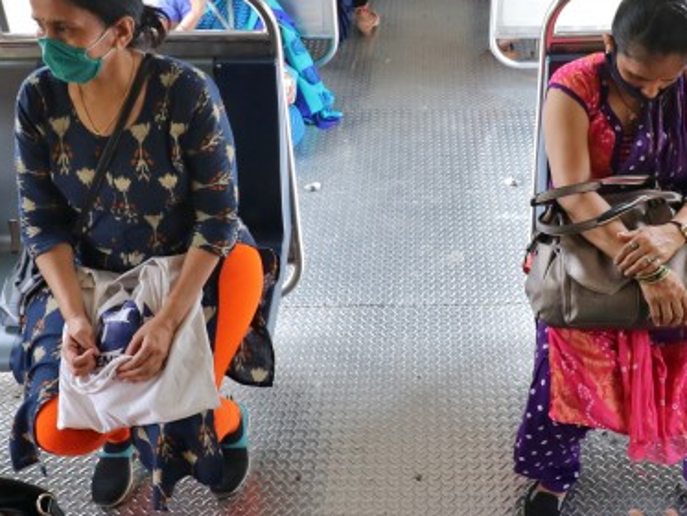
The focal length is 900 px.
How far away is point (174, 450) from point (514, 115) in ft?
8.92

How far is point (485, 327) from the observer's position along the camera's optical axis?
3.34 meters

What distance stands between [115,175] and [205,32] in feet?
1.88

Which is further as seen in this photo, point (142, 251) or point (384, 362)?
point (384, 362)

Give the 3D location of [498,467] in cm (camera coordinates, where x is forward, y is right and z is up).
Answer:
(284, 49, -64)

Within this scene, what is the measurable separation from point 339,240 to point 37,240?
1.55 m

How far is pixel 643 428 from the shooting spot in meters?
2.33

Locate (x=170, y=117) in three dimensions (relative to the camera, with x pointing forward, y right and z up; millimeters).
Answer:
(2352, -448, 374)

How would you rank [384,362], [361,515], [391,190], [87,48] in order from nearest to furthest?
[87,48] → [361,515] → [384,362] → [391,190]

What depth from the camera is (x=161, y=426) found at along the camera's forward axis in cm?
254

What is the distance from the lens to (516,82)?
484cm

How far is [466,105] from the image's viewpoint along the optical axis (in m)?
4.68

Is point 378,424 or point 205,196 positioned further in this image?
point 378,424

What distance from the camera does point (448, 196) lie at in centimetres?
403

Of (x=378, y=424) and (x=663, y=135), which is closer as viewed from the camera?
(x=663, y=135)

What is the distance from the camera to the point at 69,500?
2.88 m

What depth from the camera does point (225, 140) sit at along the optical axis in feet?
7.90

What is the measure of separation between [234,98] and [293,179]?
13.3 inches

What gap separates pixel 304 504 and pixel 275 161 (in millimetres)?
1041

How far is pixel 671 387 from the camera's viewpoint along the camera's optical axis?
2358mm

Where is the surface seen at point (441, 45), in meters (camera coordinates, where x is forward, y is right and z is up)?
(5.27, 0.59, 1.28)

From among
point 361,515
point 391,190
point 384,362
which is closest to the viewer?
point 361,515

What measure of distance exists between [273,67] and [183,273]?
0.71 meters
